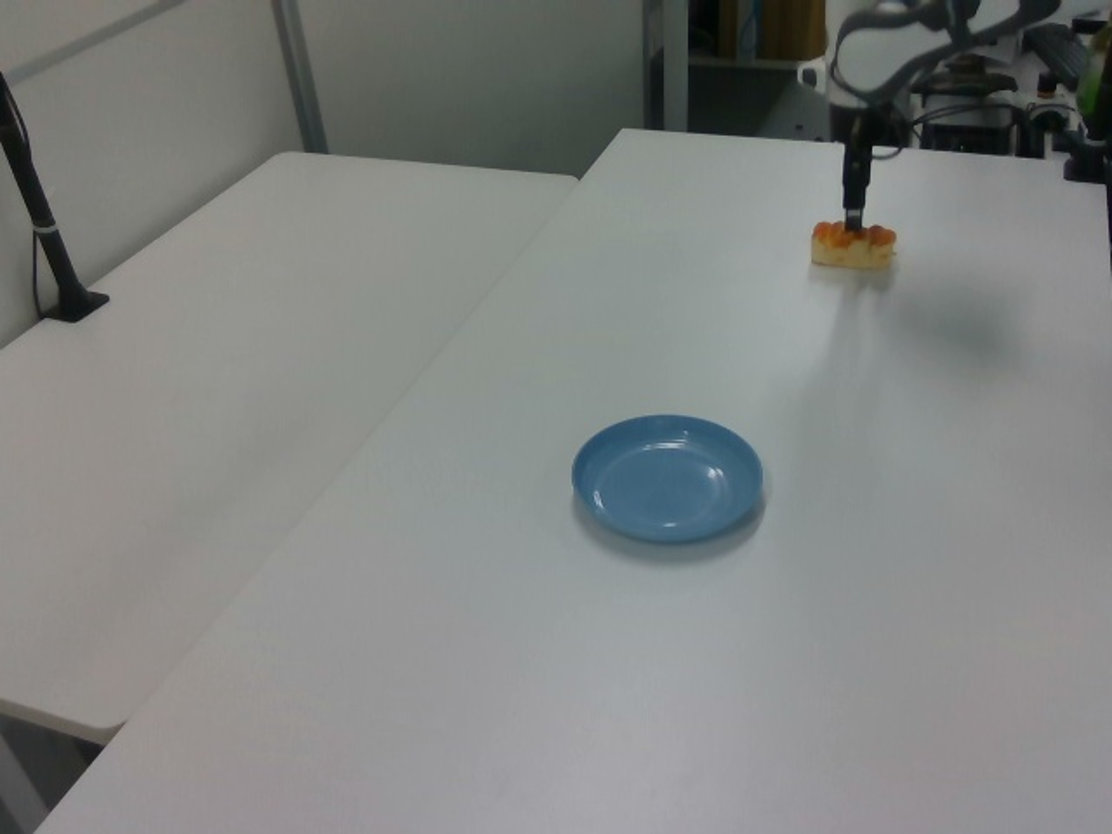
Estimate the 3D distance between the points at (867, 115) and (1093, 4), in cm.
33.0
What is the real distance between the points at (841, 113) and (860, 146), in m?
0.049
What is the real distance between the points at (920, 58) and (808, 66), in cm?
25.5
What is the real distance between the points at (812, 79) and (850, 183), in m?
0.143
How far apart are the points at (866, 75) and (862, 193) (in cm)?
21.6
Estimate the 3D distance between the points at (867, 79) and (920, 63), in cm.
5.9
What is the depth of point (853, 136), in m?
1.337
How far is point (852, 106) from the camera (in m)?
1.306
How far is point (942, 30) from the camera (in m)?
1.084
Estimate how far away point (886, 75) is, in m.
1.146
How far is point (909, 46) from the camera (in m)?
1.115
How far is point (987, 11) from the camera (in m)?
1.046
